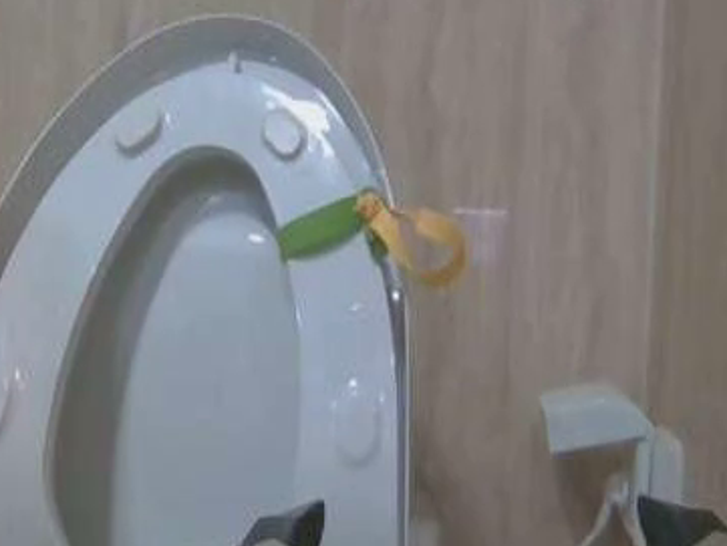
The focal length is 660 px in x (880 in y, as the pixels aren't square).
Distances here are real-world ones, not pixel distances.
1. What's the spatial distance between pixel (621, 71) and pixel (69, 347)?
69.1 cm.
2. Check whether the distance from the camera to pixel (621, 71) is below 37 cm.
No.
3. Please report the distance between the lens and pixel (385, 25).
87.6 cm.
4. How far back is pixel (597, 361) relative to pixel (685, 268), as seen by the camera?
12.5 cm.
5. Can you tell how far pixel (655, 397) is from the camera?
78.4 cm.
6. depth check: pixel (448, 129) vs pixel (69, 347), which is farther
Pixel (448, 129).
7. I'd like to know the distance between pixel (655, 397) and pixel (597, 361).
8.4 cm.
